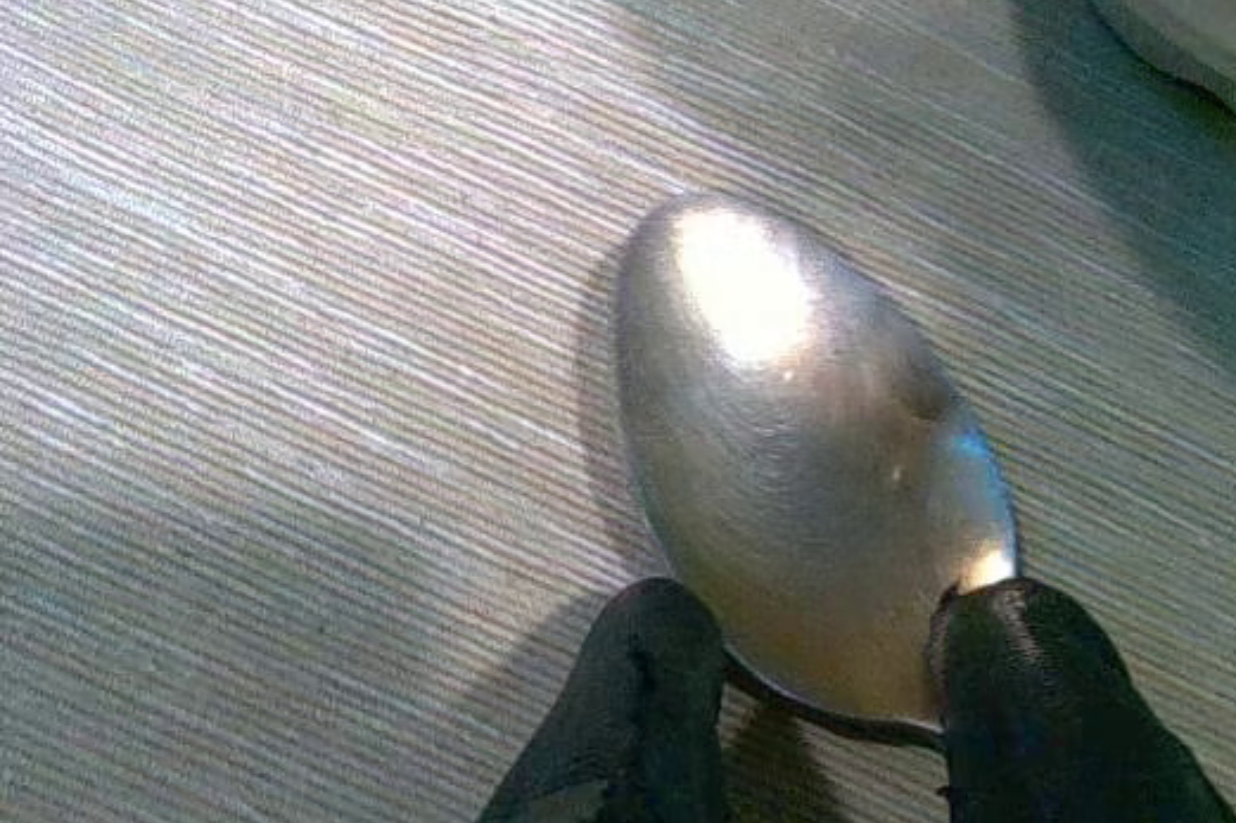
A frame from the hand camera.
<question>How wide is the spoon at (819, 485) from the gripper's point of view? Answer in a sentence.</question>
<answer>From the image, the width of the spoon at (819, 485) is estimated at 4.0 centimeters.</answer>
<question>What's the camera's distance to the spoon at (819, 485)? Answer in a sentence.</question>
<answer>In camera coordinates, the spoon at (819, 485) has a depth of 11.3 centimeters.</answer>
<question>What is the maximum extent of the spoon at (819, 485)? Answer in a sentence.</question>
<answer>The span of the spoon at (819, 485) along its longest direction is 6.0 centimeters.</answer>
